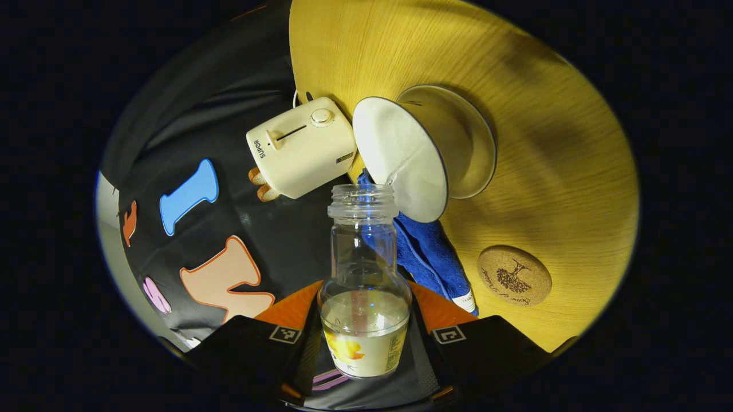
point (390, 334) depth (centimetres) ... 8
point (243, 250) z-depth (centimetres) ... 38
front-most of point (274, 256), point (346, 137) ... point (346, 137)
